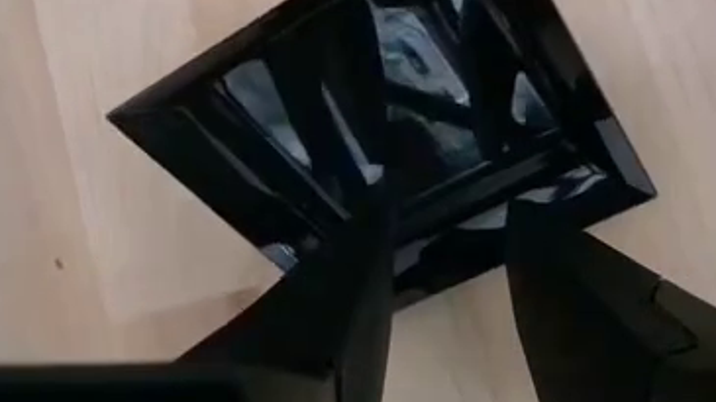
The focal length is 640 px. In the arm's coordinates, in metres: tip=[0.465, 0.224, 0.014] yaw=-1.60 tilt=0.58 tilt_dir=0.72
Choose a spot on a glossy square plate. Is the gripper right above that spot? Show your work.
Glossy square plate: pixel (385, 104)
Where the gripper would land: (459, 221)
Error right in the image ≈ -0.007 m
Error up in the image ≈ 0.019 m
Image right, in the arm's axes = (cos(yaw), sin(yaw)) = (cos(-1.60), sin(-1.60)) = (-0.029, -1.000)
Image up, in the arm's axes = (-sin(yaw), cos(yaw)) = (1.000, -0.029)
Move = error right · image right + error up · image up = -0.007 · (-0.029, -1.000) + 0.019 · (1.000, -0.029) = (0.019, 0.006) m
Target = tip + move = (0.465, 0.224) + (0.019, 0.006) = (0.484, 0.230) m
Length of the move = √(0.019² + 0.006²) = 0.01992 m
Lined up (within 0.02 m)? 0.01992 < 0.02, so yes
